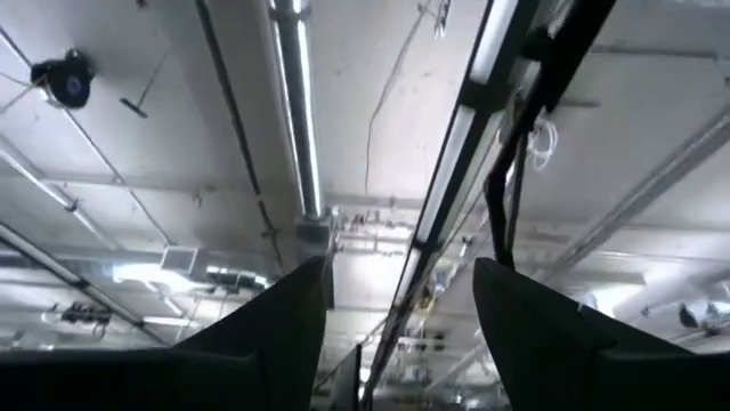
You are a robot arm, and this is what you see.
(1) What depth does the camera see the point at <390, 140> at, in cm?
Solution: Somewhere near 143.7 cm.
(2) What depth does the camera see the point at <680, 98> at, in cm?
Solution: Somewhere near 106.5 cm.
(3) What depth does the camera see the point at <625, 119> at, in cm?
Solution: Somewhere near 114.3 cm.
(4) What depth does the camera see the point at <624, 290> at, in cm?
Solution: Somewhere near 198.2 cm.
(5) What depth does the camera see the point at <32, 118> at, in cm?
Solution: Somewhere near 144.0 cm.
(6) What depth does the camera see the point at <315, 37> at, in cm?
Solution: Somewhere near 110.8 cm.
